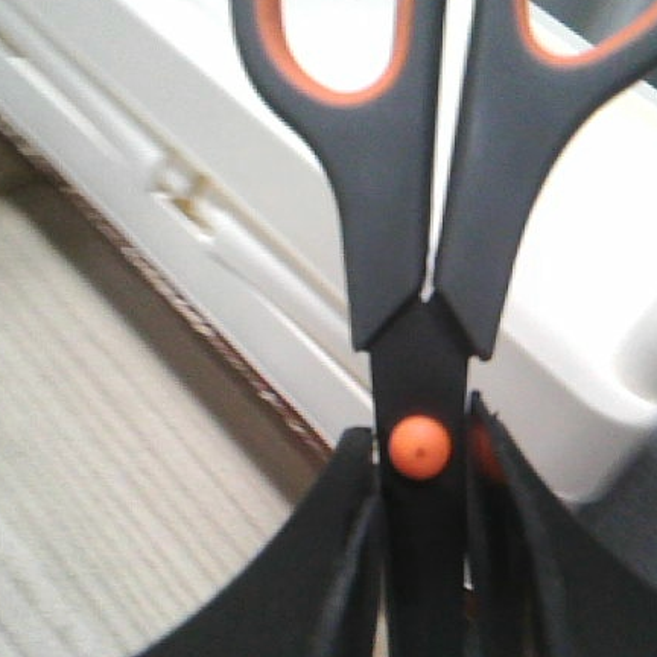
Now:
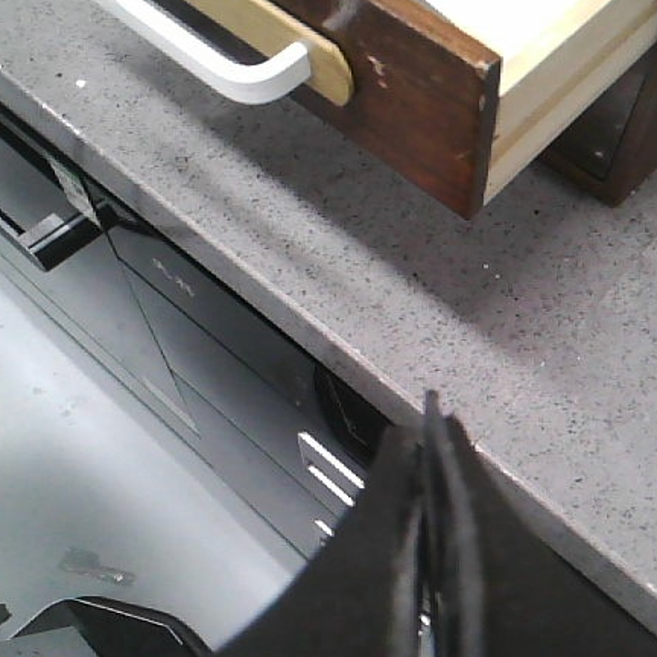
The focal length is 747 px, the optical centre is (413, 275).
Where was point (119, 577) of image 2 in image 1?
out of view
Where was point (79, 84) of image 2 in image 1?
out of view
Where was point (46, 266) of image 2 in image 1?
out of view
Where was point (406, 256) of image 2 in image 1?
out of view
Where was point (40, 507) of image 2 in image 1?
out of view
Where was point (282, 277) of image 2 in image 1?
out of view
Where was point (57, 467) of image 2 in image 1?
out of view
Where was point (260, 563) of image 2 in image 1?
out of view
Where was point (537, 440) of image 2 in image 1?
out of view
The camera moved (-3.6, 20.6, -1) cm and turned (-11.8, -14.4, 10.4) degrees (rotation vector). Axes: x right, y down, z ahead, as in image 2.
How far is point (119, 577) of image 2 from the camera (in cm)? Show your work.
Same point in image 1: out of view, so can't triangulate
Estimated depth ~ 114.7 cm
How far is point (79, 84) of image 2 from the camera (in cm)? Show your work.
Same point in image 1: out of view, so can't triangulate
Estimated depth ~ 48.0 cm
